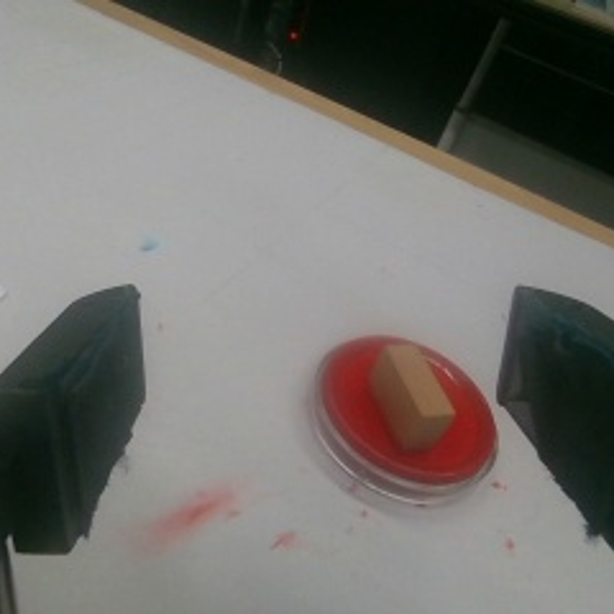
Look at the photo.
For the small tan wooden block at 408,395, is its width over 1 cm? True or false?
true
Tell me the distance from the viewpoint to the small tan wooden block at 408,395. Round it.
21 cm
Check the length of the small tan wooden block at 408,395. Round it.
4 cm
